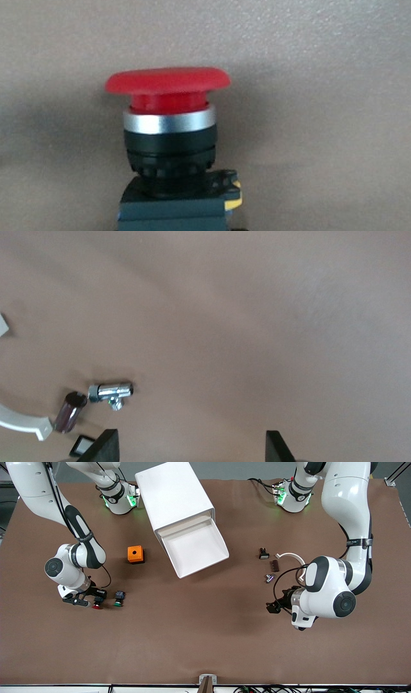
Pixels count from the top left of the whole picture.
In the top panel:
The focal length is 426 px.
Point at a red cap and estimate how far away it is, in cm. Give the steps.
Pixel: (168, 85)
Endpoints: (109, 90), (207, 90)
Apparent size = 207 - 109 = 98 px
True size ≈ 3.1 cm
Distance from the camera = focal length · true size / apparent size = 426 · 3.1 / 98 = 13.5 cm
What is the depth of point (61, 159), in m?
0.155
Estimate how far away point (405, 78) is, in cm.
15.1
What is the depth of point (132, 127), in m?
0.131
